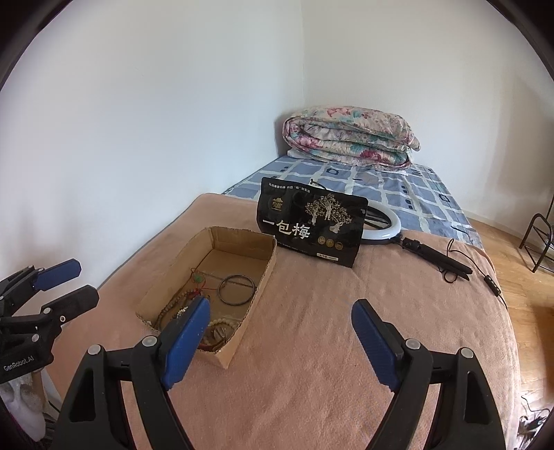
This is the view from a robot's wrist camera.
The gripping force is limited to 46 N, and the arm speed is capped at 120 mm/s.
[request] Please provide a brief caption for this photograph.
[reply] A robotic gripper faces a covered surface holding an open box of bracelets and a black printed bag.
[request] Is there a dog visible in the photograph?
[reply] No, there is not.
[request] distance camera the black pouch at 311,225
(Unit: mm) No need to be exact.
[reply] Around 439 mm
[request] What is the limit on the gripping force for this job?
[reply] The gripping force is limited to 46 N.
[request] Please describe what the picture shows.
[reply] The picture shows black gripper fingers with blue tips in front of a surface with a pinkish-brown cover, on which rest an open cardboard box containing ring-shaped items, a black printed bag and a dark device with a white ring, with a folded floral quilt behind them.
